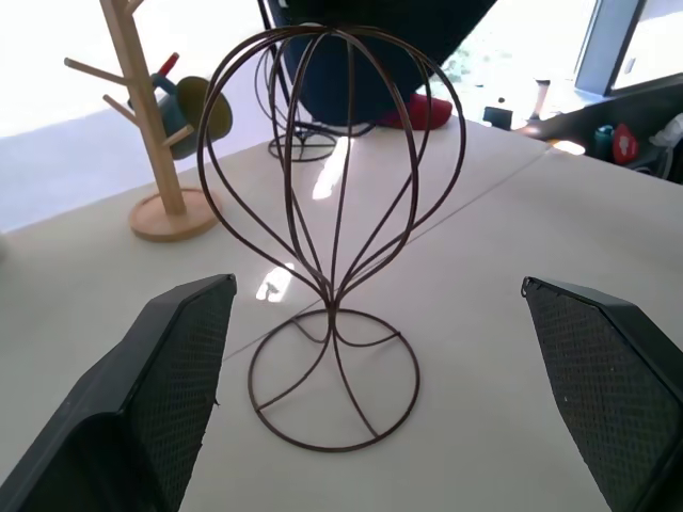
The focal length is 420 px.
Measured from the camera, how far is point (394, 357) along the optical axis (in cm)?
36.3

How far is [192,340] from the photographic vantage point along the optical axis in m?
0.076

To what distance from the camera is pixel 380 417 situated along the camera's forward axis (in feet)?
1.045

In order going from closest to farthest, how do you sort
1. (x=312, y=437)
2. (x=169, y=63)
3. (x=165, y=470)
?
(x=165, y=470) → (x=312, y=437) → (x=169, y=63)

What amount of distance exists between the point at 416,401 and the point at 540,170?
49.9 centimetres

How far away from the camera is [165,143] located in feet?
1.633

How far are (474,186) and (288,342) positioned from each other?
0.393 meters

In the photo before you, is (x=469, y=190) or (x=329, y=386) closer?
(x=329, y=386)

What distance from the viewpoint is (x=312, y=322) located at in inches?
15.83

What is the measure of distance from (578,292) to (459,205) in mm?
515

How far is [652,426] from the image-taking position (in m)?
0.061

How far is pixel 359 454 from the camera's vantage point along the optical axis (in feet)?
0.973

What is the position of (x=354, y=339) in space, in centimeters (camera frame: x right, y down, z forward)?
(1.1, 7.3, 38.1)

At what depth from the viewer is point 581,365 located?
8.0cm

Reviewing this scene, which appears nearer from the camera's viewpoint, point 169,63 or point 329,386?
point 329,386

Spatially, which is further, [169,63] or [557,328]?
[169,63]

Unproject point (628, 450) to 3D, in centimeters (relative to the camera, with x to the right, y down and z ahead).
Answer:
(4.6, 3.1, 6.7)

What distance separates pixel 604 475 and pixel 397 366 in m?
0.289

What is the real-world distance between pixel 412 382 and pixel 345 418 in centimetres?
6.3

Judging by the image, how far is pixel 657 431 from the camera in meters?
0.061

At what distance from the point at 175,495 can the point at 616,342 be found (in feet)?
0.255

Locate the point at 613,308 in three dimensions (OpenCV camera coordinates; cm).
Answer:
(4.9, 0.9, 7.5)

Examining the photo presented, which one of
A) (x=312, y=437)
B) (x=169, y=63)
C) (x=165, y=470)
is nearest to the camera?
(x=165, y=470)
